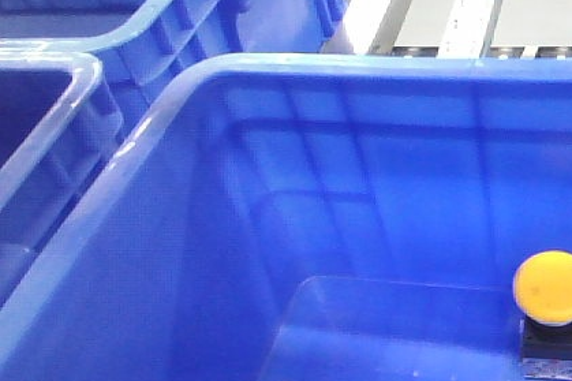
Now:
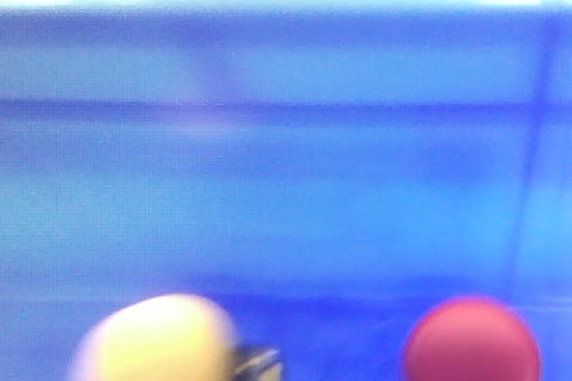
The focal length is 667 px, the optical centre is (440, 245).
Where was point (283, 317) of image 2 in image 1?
out of view
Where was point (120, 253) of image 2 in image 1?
[503, 243]
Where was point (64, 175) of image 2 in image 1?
[512, 179]
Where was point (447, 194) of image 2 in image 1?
out of view
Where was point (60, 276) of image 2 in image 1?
[451, 263]
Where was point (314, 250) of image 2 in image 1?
out of view
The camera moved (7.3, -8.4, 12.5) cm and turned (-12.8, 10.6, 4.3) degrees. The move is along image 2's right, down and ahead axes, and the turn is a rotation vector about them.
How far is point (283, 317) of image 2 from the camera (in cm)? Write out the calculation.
In image 1: out of view, so can't triangulate
Estimated depth ≈ 26.2 cm
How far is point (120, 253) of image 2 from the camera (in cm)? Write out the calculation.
In image 1: (503, 243)
Lens distortion: small
Corrected for the turn = (503, 243) rotated by (12.8, -10.6, -4.3) degrees = (373, 91)
Parallax in x = 373 - 120 = 253 px
Pixels from centre = 373 - 440 = -67 px
Depth = (focal length × move right - pixels from centre × move ahead) / parallax = (667 × 7.3 - (-67) × 12.5) / 253 = (4869.1 - (-837.5)) / 253 = 5706.6 / 253 = 22.6 cm
